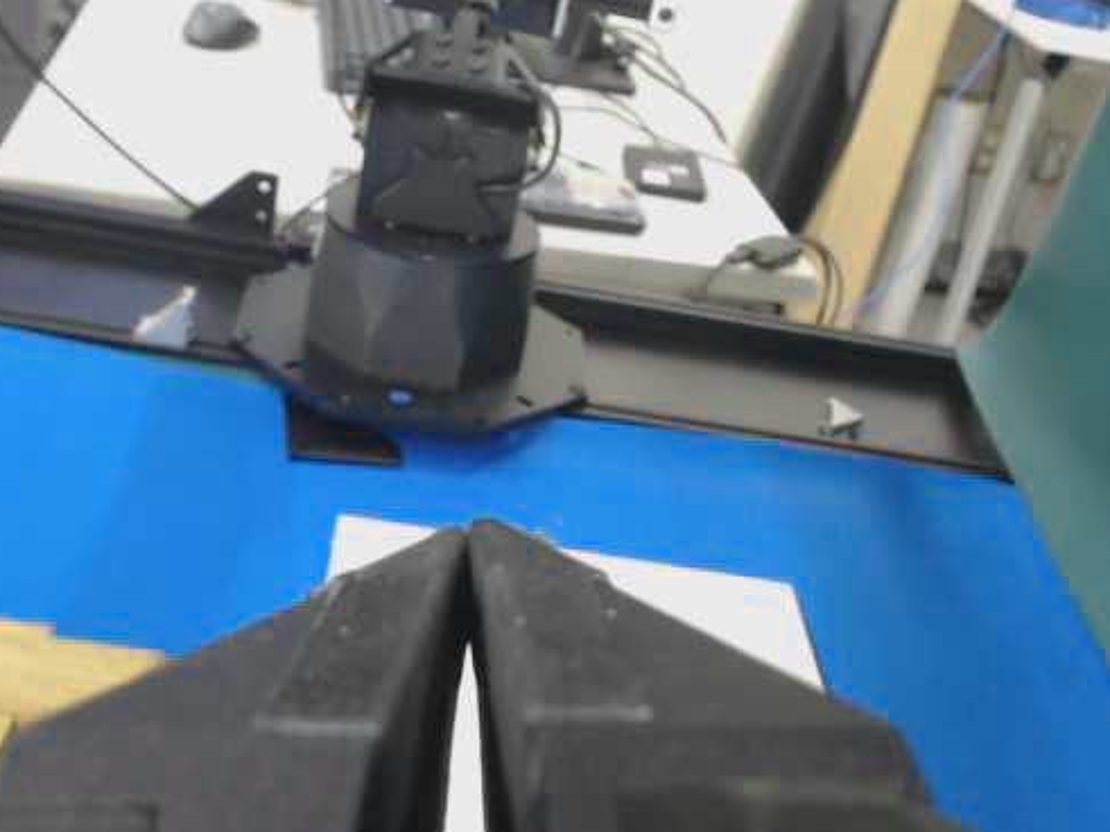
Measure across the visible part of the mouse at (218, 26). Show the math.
Actual size ≈ 7.5 cm
Edge pixels: (184, 26), (258, 26)
Apparent size = 258 − 184 = 74 px
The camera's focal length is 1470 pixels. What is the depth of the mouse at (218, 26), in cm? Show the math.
Depth = focal length × actual size ÷ apparent size = 1470 × 7.5 ÷ 74 = 149.0 cm
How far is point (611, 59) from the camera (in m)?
1.674
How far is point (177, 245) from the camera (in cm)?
91.1
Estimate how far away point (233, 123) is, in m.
1.243
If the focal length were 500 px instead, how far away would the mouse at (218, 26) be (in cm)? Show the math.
Depth = focal length × actual size ÷ apparent size = 500 × 7.5 ÷ 74 = 50.7 cm
